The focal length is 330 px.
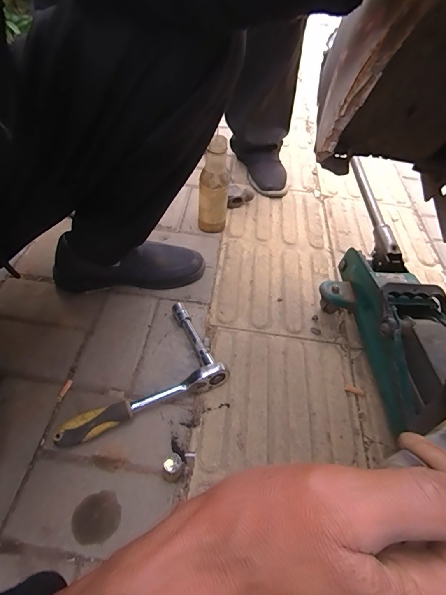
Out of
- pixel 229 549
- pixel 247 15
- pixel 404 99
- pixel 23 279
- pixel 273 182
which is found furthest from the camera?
pixel 273 182

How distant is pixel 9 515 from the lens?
0.37 m

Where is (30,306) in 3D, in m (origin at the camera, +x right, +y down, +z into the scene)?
(-0.350, 0.016, 0.582)

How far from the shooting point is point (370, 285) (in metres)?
0.54

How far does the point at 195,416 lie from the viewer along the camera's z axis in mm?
478

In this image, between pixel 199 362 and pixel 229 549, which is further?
pixel 199 362

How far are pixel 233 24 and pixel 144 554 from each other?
1.128 ft

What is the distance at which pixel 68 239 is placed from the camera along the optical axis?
1.819 feet

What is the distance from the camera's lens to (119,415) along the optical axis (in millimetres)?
442

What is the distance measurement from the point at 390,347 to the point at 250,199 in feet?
1.76

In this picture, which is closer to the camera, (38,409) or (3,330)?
(38,409)

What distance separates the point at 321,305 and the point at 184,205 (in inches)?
17.11

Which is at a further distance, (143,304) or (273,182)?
(273,182)

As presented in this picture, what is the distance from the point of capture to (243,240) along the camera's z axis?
762 millimetres

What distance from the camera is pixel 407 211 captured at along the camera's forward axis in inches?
36.23

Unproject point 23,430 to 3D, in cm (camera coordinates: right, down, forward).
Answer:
(-27.6, 18.3, 43.6)

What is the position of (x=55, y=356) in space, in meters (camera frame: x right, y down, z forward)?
(-0.273, 0.097, 0.520)

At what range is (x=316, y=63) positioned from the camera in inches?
50.62

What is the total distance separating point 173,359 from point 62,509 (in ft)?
0.80

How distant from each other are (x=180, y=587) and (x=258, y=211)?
809 mm

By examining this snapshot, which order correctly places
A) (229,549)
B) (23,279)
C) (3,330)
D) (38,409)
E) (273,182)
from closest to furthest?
(229,549) → (38,409) → (3,330) → (23,279) → (273,182)

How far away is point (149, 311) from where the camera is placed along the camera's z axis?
0.60 meters

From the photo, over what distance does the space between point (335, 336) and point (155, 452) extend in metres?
0.36
